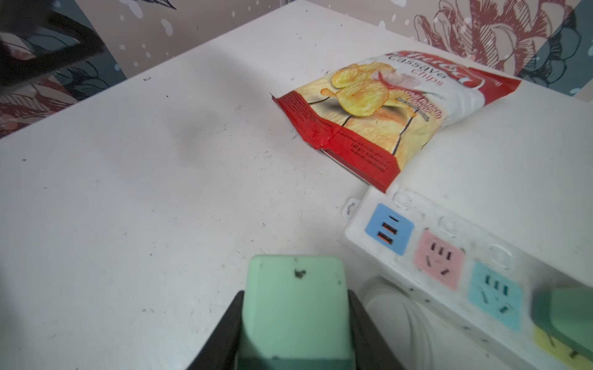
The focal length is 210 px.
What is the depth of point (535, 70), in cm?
37.8
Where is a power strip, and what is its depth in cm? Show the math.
Location: (460, 270)
Edge pixels: (454, 325), (502, 239)
Size in pixels = √((502 - 454)² + (325 - 239)²) = 98 px
Physical size ≈ 8.1 cm
Depth = focal length · physical size / size in pixels = 210 · 8.1 / 98 = 17.4 cm
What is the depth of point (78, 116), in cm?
29.1
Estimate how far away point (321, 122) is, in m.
0.26
